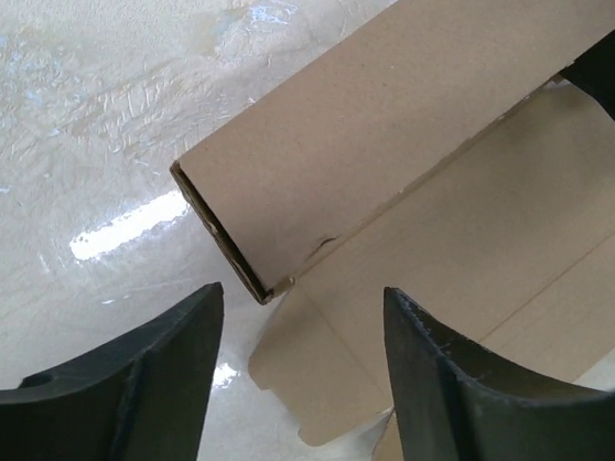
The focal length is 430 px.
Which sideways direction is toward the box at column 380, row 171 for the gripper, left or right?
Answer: Right.
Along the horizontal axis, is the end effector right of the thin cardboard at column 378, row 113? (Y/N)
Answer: N.
